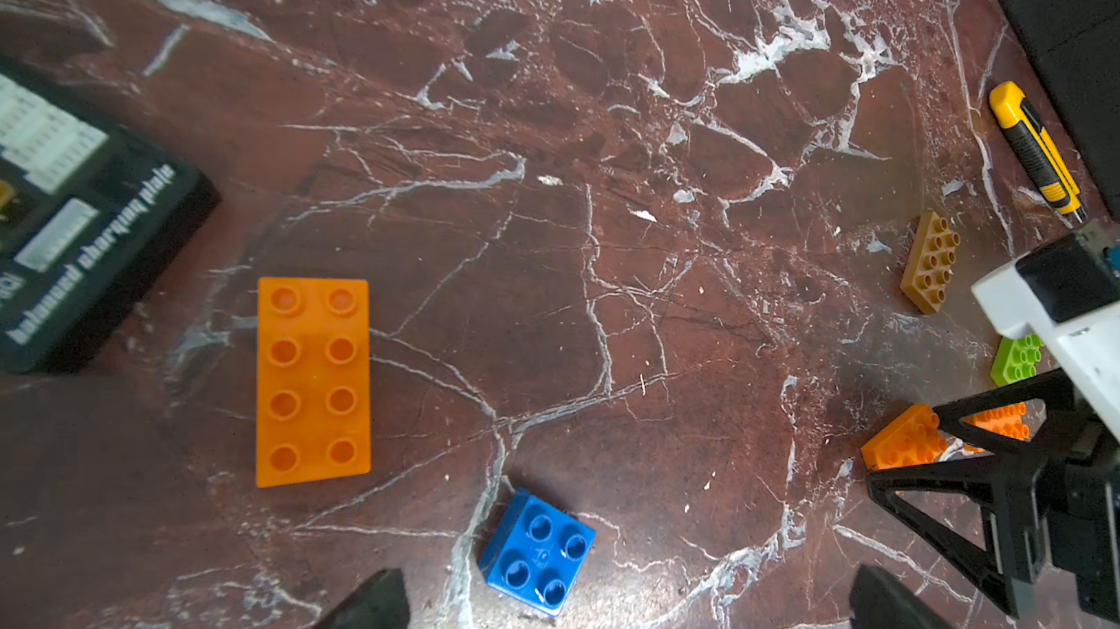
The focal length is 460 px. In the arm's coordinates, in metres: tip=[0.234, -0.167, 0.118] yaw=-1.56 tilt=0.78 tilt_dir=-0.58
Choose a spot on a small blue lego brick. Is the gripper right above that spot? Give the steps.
Small blue lego brick: at (534, 555)
Spot straight below the gripper: (505, 501)
Offset right in the image ≈ 0.009 m
Offset up in the image ≈ -0.017 m
Image right, in the arm's axes = (cos(yaw), sin(yaw)) = (cos(-1.56), sin(-1.56)) = (0.011, -1.000)
Image up, in the arm's axes = (-sin(yaw), cos(yaw)) = (1.000, 0.011)
Move = offset right × image right + offset up × image up = 0.009 × (0.011, -1.000) + (-0.017) × (1.000, 0.011) = (-0.017, -0.009) m
New position = tip + move = (0.234, -0.167) + (-0.017, -0.009) = (0.217, -0.176) m
Distance to move = √((-0.017)² + (-0.009)²) = 0.019 m
Lined up (within 0.02 m)? 0.019 < 0.02, so yes
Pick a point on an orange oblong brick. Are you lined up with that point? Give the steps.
Orange oblong brick: at (911, 443)
Spot straight below the gripper: (505, 501)
Offset right in the image ≈ 0.250 m
Offset up in the image ≈ 0.011 m
Image right, in the arm's axes = (cos(yaw), sin(yaw)) = (cos(-1.56), sin(-1.56)) = (0.011, -1.000)
Image up, in the arm's axes = (-sin(yaw), cos(yaw)) = (1.000, 0.011)
Move = offset right × image right + offset up × image up = 0.250 × (0.011, -1.000) + 0.011 × (1.000, 0.011) = (0.014, -0.250) m
New position = tip + move = (0.234, -0.167) + (0.014, -0.250) = (0.248, -0.417) m
Distance to move = √(0.014² + (-0.250)²) = 0.250 m
Lined up (within 0.02 m)? 0.250 ≥ 0.02, so no
